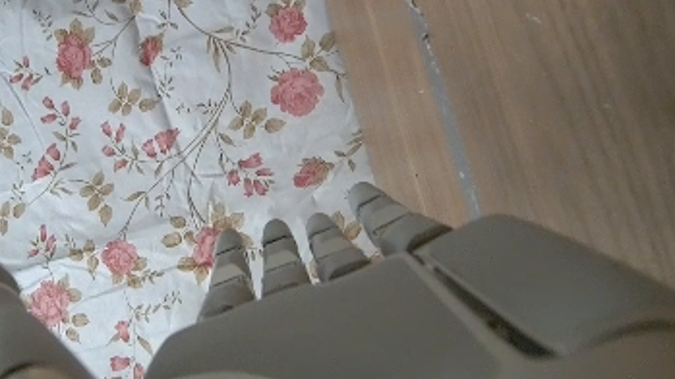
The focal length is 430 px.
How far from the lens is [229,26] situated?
56.7 cm

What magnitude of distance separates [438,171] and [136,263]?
15.32 inches

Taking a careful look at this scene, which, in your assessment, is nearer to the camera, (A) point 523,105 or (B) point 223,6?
(A) point 523,105

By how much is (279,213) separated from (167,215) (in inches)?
5.79

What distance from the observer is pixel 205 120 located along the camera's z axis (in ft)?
1.806

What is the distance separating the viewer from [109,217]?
1.728ft

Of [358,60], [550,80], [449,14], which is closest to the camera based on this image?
[550,80]

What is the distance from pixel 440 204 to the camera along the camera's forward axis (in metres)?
0.344

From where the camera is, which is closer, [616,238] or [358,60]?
[616,238]

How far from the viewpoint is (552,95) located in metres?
0.191

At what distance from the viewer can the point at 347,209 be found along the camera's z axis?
0.543m

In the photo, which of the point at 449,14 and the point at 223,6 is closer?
the point at 449,14

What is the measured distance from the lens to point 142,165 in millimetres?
541

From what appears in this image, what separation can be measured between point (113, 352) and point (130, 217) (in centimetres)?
16.4

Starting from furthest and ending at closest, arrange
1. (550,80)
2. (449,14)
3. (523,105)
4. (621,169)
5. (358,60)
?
(358,60) > (449,14) > (523,105) > (550,80) > (621,169)

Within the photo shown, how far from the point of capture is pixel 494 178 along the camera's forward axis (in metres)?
0.255

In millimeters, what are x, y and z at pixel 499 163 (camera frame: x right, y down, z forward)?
(76, -12, 245)

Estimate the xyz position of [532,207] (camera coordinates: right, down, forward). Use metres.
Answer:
(0.084, 0.007, 0.227)

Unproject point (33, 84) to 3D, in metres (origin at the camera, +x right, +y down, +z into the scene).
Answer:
(-0.442, -0.144, 0.541)

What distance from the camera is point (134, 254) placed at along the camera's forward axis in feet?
1.701

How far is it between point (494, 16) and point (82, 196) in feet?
1.737

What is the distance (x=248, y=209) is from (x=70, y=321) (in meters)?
0.278
